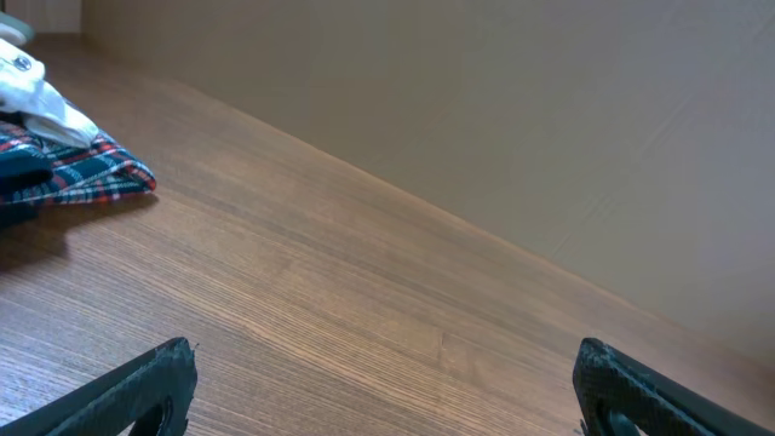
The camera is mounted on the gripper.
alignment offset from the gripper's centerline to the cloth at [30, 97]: Left: 24.5 centimetres, up: 3.0 centimetres.
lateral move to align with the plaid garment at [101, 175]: Left: 23.4 centimetres.
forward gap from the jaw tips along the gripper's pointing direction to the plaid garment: 22.9 centimetres.
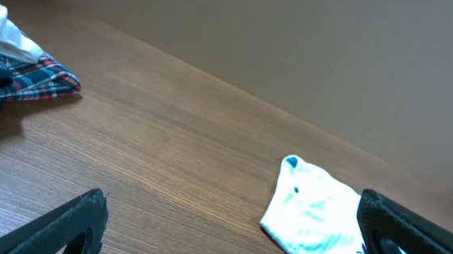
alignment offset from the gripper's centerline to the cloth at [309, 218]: Right: 10.2 centimetres, down: 21.3 centimetres.
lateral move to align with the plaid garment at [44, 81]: Left: 23.4 centimetres.
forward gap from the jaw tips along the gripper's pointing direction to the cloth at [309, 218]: 18.0 centimetres.
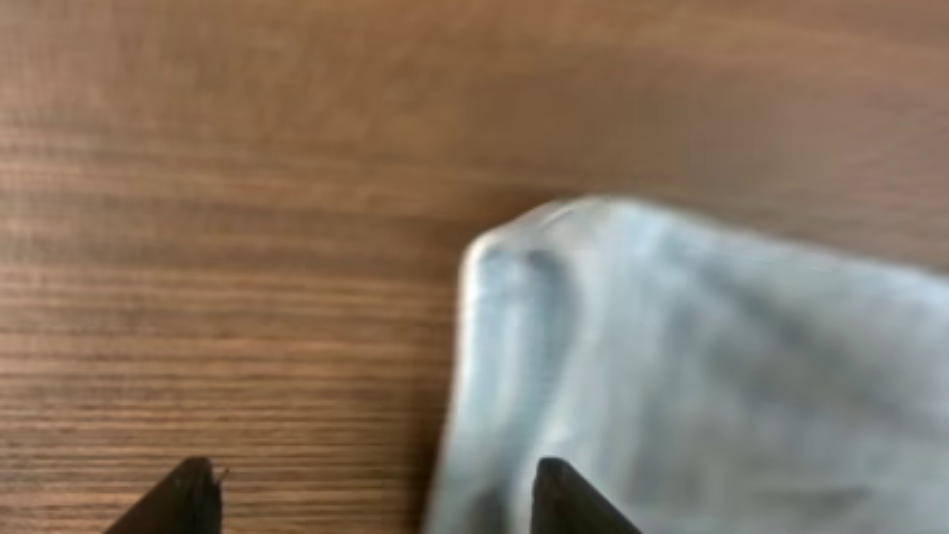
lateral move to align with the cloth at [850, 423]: Right: 10.7 centimetres.
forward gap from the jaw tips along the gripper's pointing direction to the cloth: 6.7 centimetres.
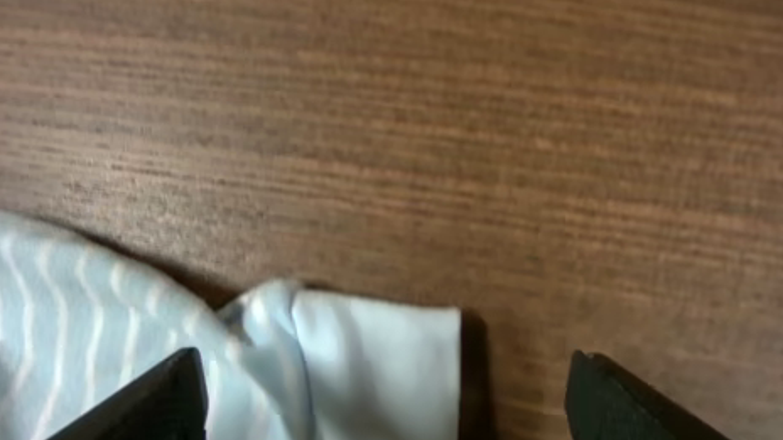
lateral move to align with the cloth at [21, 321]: Left: 9.2 centimetres.
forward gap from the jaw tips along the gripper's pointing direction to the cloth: 3.2 centimetres.
